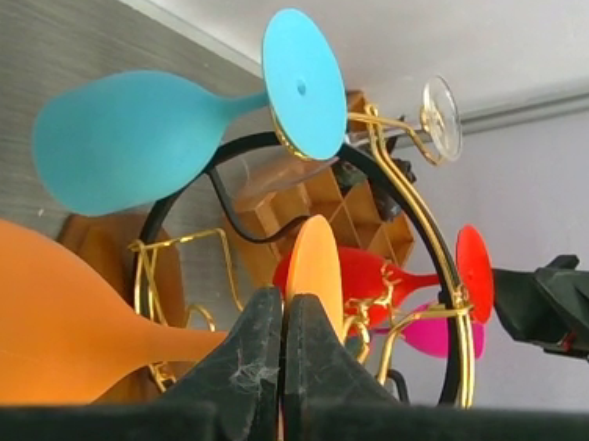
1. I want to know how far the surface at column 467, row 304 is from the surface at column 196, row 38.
Best guess: 43 cm.
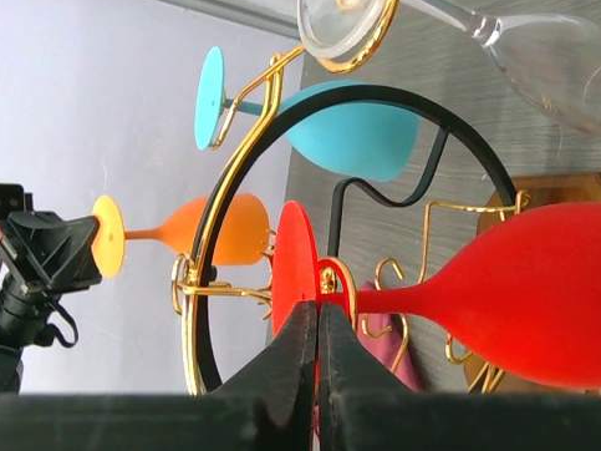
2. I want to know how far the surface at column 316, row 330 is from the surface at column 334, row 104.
Best guess: 20 cm.
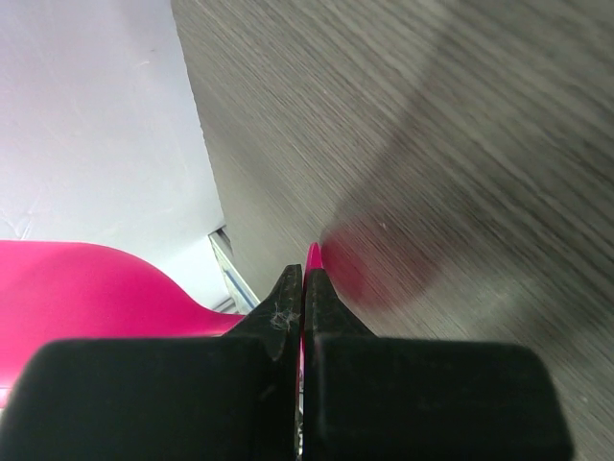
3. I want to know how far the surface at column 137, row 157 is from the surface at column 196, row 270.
Best guess: 28 cm.
